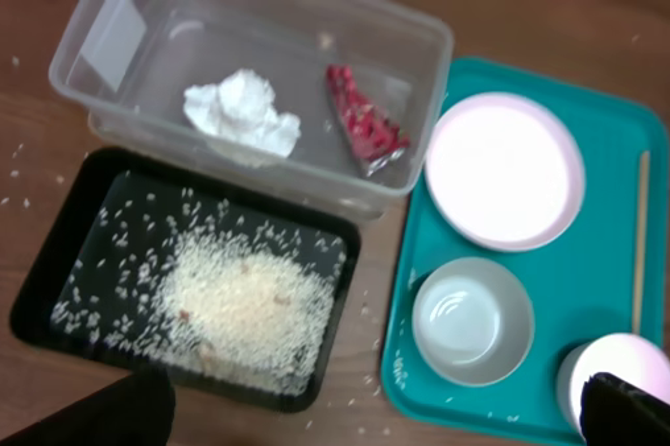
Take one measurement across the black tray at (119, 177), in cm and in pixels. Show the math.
True size ≈ 26.7 cm
Edges: (46, 237), (338, 321)
Size in the image = sqrt((338 - 46)^2 + (321 - 237)^2) = 304 px
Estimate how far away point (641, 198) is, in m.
0.516
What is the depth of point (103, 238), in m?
0.412
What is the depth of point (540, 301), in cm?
47.1
